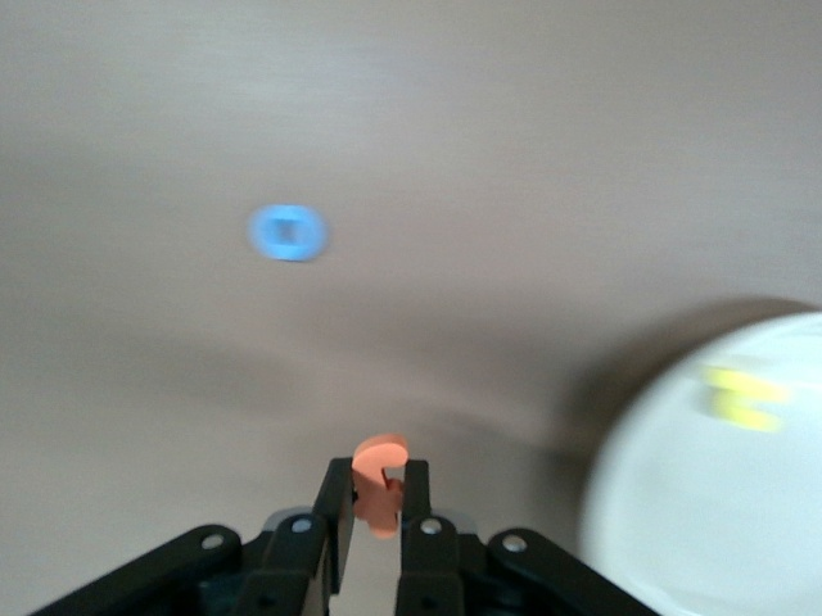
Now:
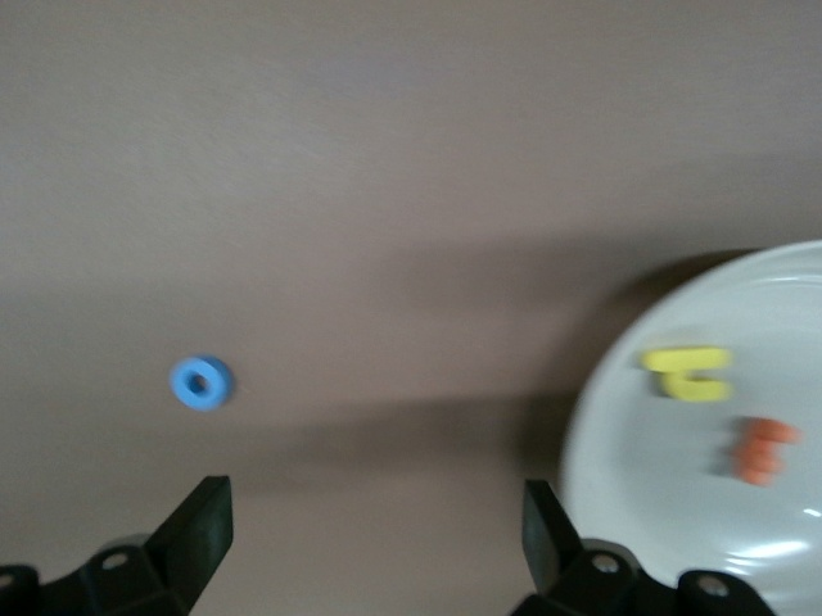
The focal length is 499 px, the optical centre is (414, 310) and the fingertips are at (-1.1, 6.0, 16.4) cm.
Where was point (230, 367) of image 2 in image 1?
[324, 229]
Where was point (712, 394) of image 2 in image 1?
[760, 423]
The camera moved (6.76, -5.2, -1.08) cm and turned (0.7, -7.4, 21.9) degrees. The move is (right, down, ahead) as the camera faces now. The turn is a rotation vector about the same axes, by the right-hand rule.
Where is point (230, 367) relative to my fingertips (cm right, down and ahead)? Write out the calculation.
In image 1: (324, 229)
Lens distortion: small
With the camera's turn undone = (324, 229) rotated by (-0.7, 7.4, -21.9) degrees = (366, 263)
Parallax in x = 366 - 230 = 136 px
Pixels from centre = 366 - 414 = -48 px
Depth = (focal length * move right - pixels from centre * move ahead) / parallax = (499 * 6.76 - (-48) * (-1.08)) / 136 = (3373.24 - 51.84) / 136 = 3321.4 / 136 = 24.4 cm
Right of the camera = (x - centre x) * depth / focal length = (230 - 414) * 24.4 / 499 = -9.0 cm
Down from the camera = (y - centre y) * depth / focal length = (367 - 310) * 24.4 / 499 = 2.8 cm
Offset = (right, down, depth) - fingertips = (-9.0, 2.8, 24.4) - (-1.1, 6.0, 16.4) = (-7.9, -3.2, 8.0) cm
Between the fingers? no
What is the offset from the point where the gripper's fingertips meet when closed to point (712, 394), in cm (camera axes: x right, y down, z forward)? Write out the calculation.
In image 1: (760, 423)
Lens distortion: small
With the camera's turn undone = (760, 423) rotated by (-0.7, 7.4, -21.9) degrees = (886, 276)
Parallax in x = 886 - 712 = 174 px
Pixels from centre = 886 - 414 = 472 px
Depth = (focal length * move right - pixels from centre * move ahead) / parallax = (499 * 6.76 - 472 * (-1.08)) / 174 = (3373.24 - (-509.76)) / 174 = 3883 / 174 = 22.3 cm
Right of the camera ≈ 13.5 cm
Down from the camera ≈ 3.8 cm
Offset = (right, down, depth) - fingertips = (13.5, 3.8, 22.3) - (-1.1, 6.0, 16.4) = (14.6, -2.2, 5.9) cm
Between the fingers? no
